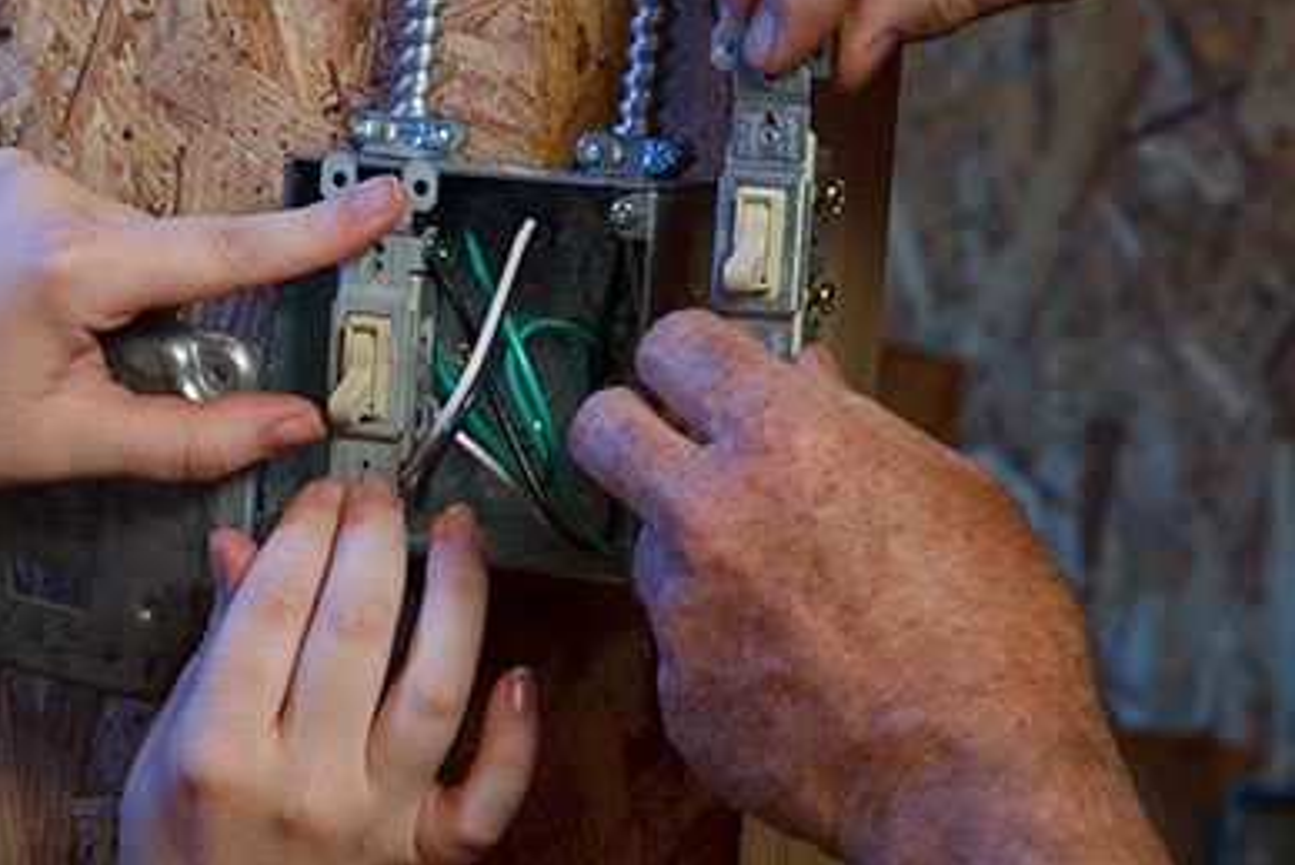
the white wire at (482, 338) camera depth - 4.7ft
